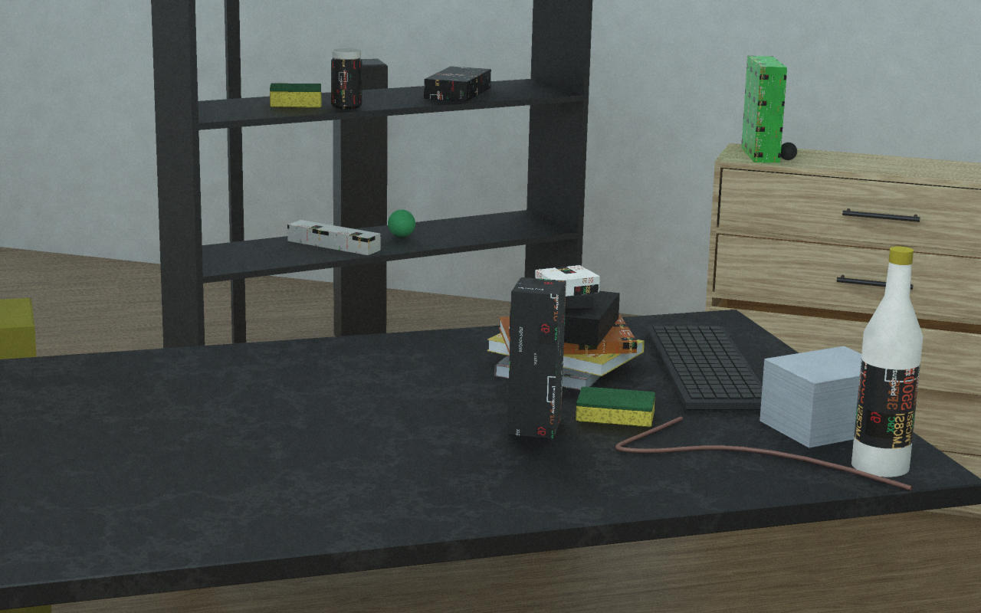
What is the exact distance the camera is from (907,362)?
2.17 m

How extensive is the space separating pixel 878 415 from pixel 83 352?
298.4 centimetres

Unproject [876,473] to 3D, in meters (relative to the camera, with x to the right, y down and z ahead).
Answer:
(0.510, 0.221, 2.215)

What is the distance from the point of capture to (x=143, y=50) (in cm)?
537.0

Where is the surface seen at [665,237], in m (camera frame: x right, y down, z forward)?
(0.528, -0.207, 5.053)

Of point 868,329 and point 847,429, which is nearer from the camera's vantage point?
point 868,329

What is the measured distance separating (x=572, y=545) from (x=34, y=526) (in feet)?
2.13

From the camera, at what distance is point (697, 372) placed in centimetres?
254.5

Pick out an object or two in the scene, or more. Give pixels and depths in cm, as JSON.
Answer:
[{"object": "box", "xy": [574, 278], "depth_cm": 254.9}]

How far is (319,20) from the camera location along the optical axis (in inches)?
203.64

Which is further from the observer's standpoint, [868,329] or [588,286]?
[588,286]

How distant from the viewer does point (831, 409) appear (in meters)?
2.30

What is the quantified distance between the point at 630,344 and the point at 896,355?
19.68 inches

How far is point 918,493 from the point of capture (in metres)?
2.17

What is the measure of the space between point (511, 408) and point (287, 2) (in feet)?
10.30

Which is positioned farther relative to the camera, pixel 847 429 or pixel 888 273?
pixel 847 429

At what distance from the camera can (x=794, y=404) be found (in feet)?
7.62

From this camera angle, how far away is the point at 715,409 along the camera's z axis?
2439 mm
